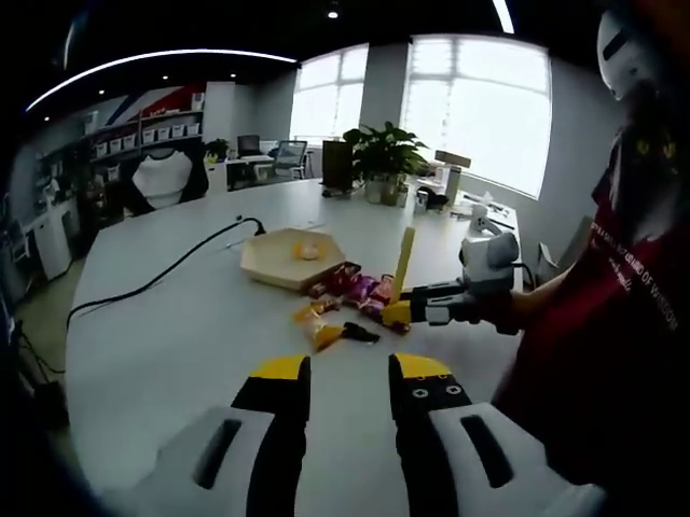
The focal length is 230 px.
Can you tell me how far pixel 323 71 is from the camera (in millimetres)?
2747

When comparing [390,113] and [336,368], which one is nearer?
[336,368]

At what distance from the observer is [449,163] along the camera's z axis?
1.626 meters

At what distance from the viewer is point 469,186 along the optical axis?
82.80 inches

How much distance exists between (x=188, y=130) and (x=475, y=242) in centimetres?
490.1

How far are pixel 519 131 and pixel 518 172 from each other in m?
0.434

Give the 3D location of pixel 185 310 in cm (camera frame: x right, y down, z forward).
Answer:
(-26.2, 8.7, 28.2)

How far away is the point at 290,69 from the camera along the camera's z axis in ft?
10.198

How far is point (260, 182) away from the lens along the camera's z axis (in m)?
2.657

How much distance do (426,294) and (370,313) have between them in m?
0.088

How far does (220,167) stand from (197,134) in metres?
2.194

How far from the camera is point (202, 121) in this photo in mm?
3141

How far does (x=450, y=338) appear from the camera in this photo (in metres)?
0.302

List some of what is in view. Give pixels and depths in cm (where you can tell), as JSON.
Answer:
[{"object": "tray", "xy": [259, 264]}, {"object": "potted plant", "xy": [387, 163], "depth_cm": 90.9}, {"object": "black cable", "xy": [156, 279]}]

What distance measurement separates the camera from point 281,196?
0.919 meters

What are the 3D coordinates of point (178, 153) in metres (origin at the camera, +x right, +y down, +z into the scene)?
(-0.829, -0.491, 0.766)

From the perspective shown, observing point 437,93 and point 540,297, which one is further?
point 437,93
